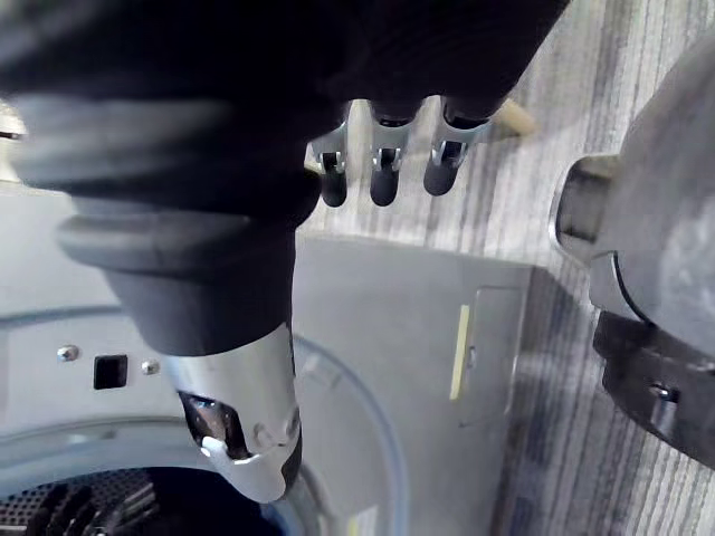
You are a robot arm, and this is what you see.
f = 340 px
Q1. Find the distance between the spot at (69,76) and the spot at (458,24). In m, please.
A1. roughly 0.052 metres

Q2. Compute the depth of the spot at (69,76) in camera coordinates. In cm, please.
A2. The depth is 3.6 centimetres.

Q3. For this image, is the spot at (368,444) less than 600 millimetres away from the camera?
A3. Yes

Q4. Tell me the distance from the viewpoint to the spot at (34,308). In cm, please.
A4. Roughly 14.4 centimetres from the viewpoint.

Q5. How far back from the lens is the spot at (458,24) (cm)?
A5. I'd estimate 5.1 centimetres.

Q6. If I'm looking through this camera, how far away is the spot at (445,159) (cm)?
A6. That's 14.8 centimetres.

